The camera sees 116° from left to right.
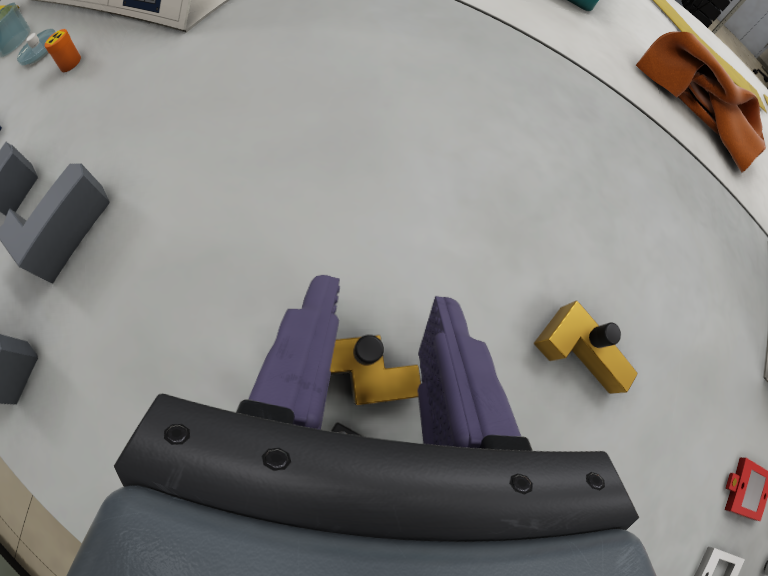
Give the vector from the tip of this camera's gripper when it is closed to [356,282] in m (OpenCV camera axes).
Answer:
(-0.015, -0.015, 0.072)

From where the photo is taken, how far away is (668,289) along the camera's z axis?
0.852 ft

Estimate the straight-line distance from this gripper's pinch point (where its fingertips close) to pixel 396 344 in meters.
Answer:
0.069

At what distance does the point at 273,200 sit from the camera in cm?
23.3

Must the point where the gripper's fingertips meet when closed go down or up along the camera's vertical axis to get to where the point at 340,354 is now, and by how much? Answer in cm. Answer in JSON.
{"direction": "down", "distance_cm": 2.3}

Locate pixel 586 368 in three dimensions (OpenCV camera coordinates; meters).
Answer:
(0.138, 0.055, 0.231)

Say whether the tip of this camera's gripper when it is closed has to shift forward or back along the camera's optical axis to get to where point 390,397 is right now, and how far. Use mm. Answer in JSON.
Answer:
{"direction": "forward", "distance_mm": 38}

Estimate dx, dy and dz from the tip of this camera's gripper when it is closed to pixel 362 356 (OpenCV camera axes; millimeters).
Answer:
(-9, 21, 24)

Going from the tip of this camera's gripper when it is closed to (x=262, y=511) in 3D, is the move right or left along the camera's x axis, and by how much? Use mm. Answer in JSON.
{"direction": "left", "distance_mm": 16}

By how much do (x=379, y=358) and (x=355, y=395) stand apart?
1.07 inches

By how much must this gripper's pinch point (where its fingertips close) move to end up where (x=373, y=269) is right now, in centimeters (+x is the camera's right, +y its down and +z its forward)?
(-0.5, -2.3, 7.6)

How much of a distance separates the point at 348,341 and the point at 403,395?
40mm

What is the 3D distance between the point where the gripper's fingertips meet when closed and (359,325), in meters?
0.068

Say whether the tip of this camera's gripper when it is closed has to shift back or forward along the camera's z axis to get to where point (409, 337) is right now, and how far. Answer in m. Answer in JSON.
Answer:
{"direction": "forward", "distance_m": 0.068}

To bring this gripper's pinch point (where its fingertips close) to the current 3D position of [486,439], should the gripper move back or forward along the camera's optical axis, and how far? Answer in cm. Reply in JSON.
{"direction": "back", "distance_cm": 7.2}

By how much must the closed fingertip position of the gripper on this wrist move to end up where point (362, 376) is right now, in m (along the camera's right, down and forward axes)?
(-0.010, 0.034, 0.039)

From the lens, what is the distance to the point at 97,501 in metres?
0.165

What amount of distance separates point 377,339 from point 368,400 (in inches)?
1.36

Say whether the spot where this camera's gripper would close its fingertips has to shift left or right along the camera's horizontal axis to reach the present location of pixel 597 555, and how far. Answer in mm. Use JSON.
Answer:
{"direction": "right", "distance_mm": 36}

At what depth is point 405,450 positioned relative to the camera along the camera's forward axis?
6.3cm
